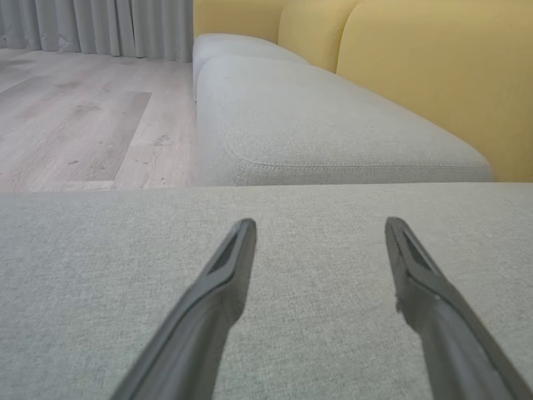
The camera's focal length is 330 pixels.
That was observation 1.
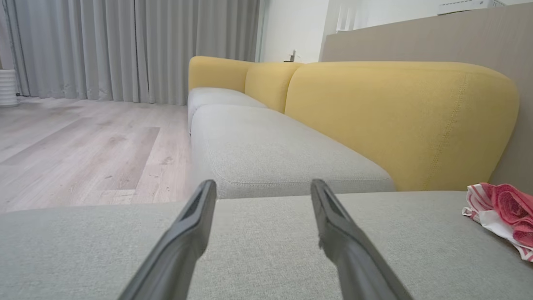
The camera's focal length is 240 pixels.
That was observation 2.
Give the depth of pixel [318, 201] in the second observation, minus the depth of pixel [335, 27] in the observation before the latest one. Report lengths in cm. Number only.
-135.2
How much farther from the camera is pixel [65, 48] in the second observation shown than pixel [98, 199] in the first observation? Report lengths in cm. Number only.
247.7
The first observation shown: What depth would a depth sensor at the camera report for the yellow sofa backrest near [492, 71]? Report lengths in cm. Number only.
63.7
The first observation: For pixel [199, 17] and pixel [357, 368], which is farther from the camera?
pixel [199, 17]
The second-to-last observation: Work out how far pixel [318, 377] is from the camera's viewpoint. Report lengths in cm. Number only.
14.7
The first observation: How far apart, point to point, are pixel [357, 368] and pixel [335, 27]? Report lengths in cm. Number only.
158.5
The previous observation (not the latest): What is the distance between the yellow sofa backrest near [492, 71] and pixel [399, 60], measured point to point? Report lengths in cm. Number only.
38.7
